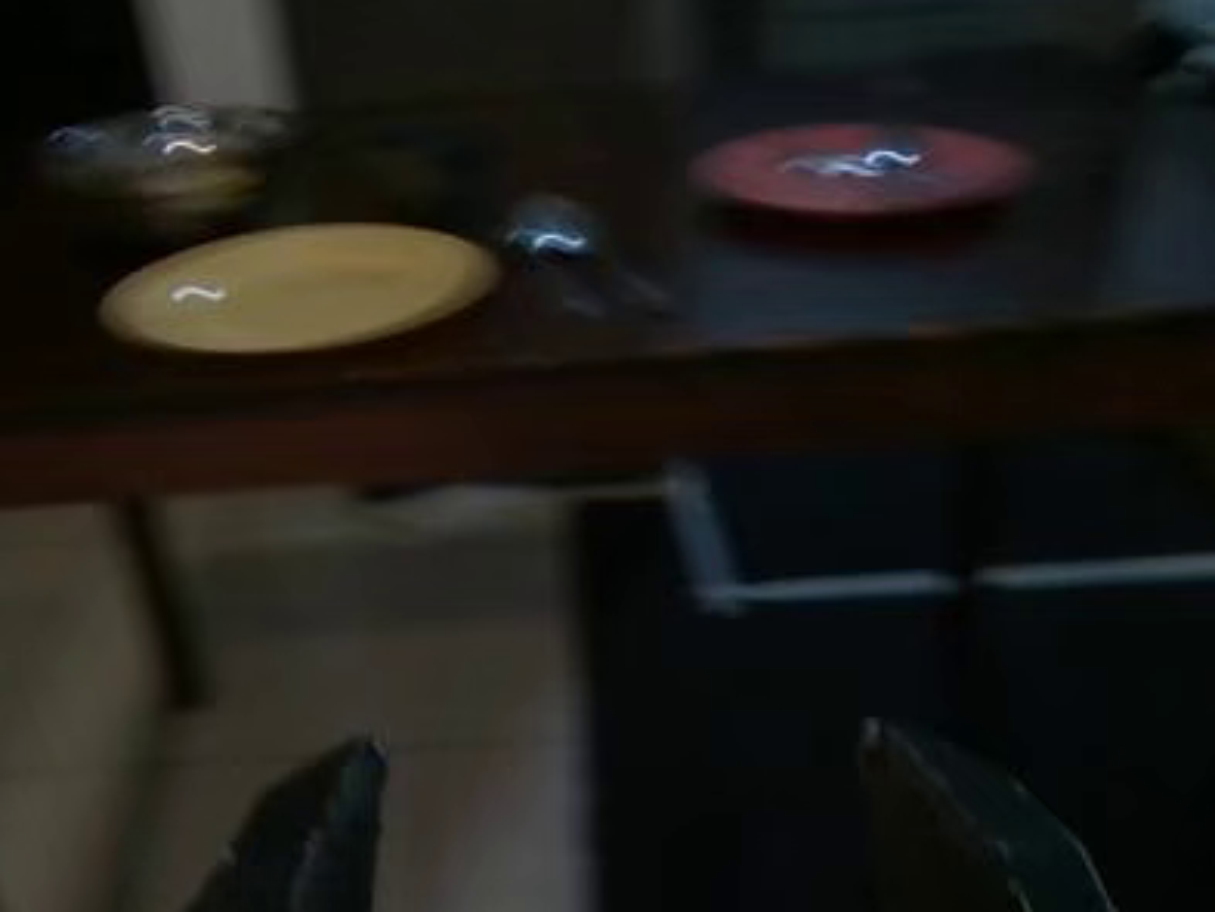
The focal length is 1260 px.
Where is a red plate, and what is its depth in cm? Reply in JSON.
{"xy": [969, 168], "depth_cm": 82.9}
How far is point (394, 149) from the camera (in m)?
0.81
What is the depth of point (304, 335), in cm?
69.1
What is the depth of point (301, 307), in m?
0.72
